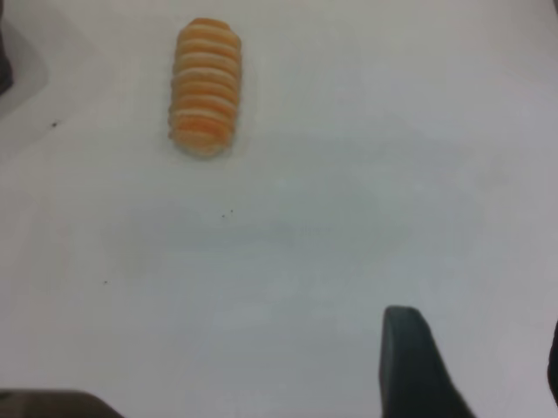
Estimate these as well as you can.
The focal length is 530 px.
In camera coordinates, the spot at pixel column 318, row 171 has a depth of 485mm.
Relative to the camera, the spot at pixel column 470, row 23 sits at a depth of 561mm.
The range from the camera to the spot at pixel column 483, row 299 is 430mm.
